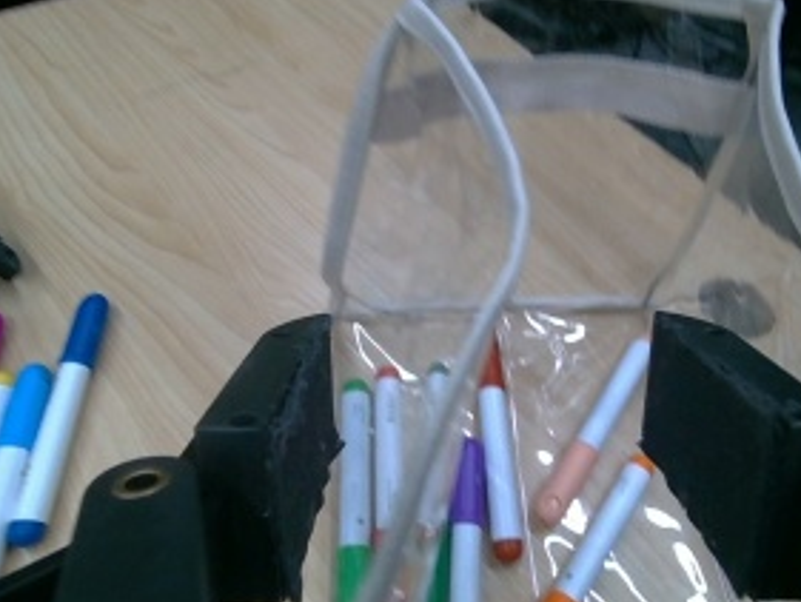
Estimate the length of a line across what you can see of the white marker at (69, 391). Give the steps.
True size ≈ 13.3 cm
Endpoints: (21, 547), (100, 293)
Size in the image = √((100 − 21)² + (547 − 293)²) = 266 px
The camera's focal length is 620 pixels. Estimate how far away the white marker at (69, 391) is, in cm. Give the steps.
Distance from the camera = focal length × true size / size in the image = 620 × 13.3 / 266 = 31.0 cm
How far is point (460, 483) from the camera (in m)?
0.310
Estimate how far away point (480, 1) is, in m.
0.254
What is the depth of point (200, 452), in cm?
6.7
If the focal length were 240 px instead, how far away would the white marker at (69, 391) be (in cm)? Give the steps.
Distance from the camera = focal length × true size / size in the image = 240 × 13.3 / 266 = 12.0 cm
